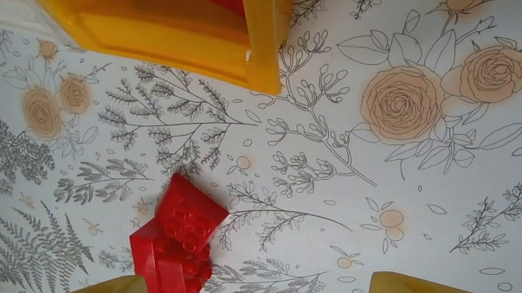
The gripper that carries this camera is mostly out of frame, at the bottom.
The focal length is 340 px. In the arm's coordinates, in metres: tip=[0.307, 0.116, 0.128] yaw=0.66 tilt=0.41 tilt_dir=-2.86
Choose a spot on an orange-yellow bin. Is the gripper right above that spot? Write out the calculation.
Orange-yellow bin: pixel (114, 26)
Going straight down, the gripper lands at: (329, 167)
Error right in the picture ≈ -0.101 m
Error up in the picture ≈ 0.078 m
Picture right, in the arm's axes = (cos(yaw), sin(yaw)) = (cos(0.66), sin(0.66)) = (0.790, 0.613)
Picture up, in the arm's axes = (-sin(yaw), cos(yaw)) = (-0.613, 0.790)
Move = error right * picture right + error up * picture up = -0.101 * (0.790, 0.613) + 0.078 * (-0.613, 0.790) = (-0.128, 0.000) m
New position = tip + move = (0.307, 0.116) + (-0.128, 0.000) = (0.179, 0.116) m
Length of the move = sqrt((-0.128)^2 + 0.000^2) = 0.128 m
Lined up (within 0.02 m)? 0.128 >= 0.02, so no
